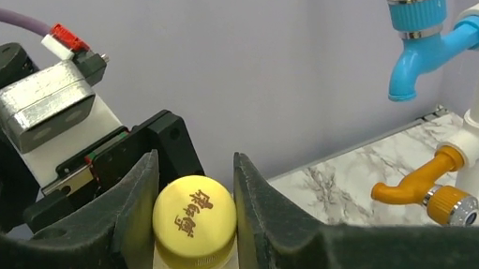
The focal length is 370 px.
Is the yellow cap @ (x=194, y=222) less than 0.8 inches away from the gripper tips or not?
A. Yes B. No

B.

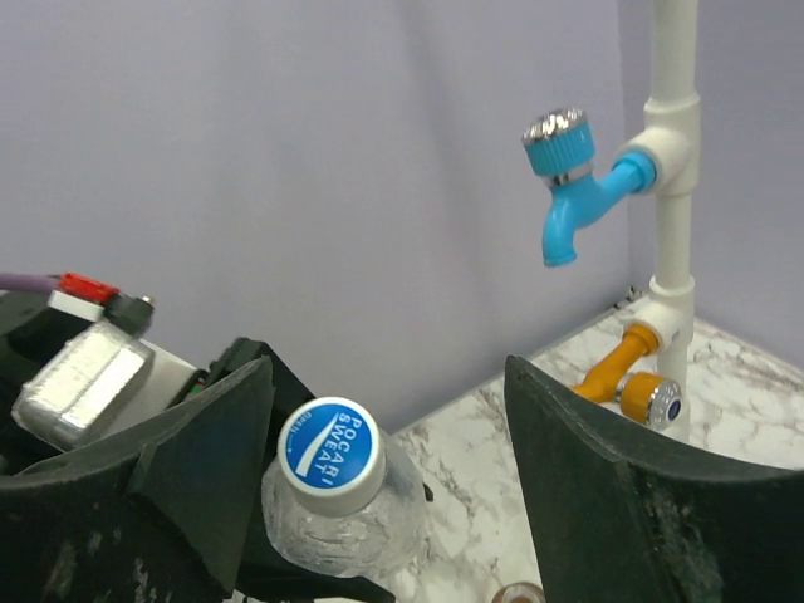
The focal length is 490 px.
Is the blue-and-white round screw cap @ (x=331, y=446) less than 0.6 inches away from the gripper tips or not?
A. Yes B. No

B.

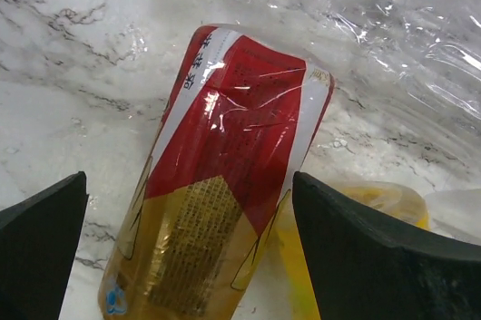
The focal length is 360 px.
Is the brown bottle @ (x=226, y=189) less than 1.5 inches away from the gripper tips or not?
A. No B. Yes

B.

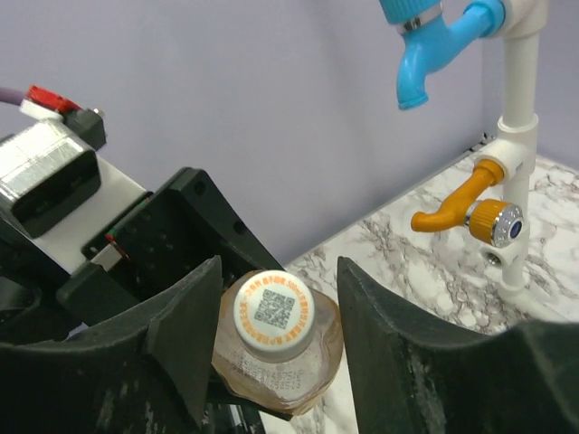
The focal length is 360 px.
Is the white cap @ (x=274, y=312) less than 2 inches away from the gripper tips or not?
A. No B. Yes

B.

